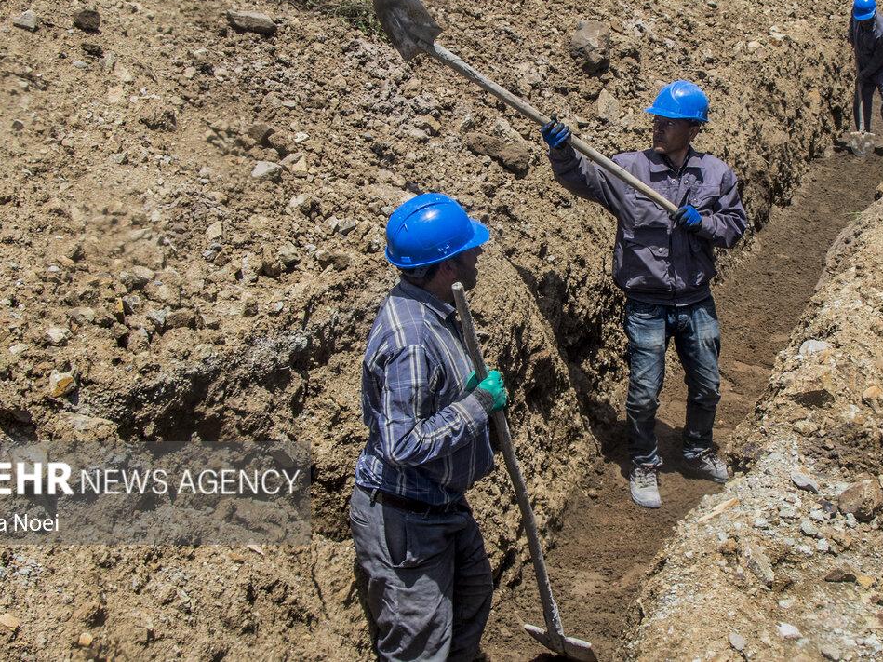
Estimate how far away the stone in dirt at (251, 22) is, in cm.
547.7
